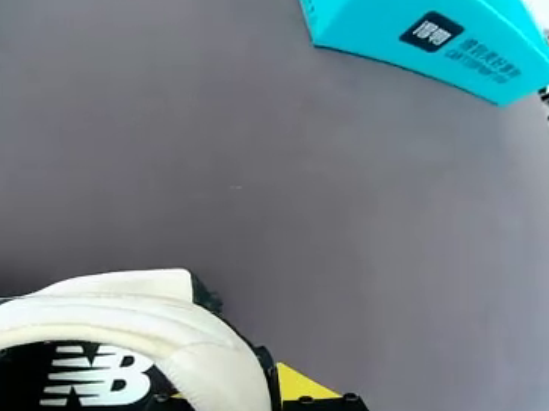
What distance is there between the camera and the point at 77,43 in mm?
211

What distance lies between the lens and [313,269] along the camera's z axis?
0.783 ft

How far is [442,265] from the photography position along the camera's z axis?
0.290 meters

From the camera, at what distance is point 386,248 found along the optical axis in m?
0.267

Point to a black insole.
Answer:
(77,386)

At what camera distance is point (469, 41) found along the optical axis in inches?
10.46

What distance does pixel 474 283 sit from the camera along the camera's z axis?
305 mm

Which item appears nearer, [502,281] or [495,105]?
[502,281]

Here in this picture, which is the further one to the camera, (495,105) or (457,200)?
(495,105)

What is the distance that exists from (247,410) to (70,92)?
0.249 m

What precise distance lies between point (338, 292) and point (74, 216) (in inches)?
8.06

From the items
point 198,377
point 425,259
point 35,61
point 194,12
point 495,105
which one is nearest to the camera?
point 198,377

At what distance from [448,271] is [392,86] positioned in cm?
20.4

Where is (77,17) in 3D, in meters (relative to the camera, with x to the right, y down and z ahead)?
(-0.175, -0.183, 0.215)

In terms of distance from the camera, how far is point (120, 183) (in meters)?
0.203

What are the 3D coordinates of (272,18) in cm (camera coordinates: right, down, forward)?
(0.1, -19.0, 28.2)

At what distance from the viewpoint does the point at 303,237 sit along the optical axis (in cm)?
24.1

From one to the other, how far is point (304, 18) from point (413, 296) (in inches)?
11.76
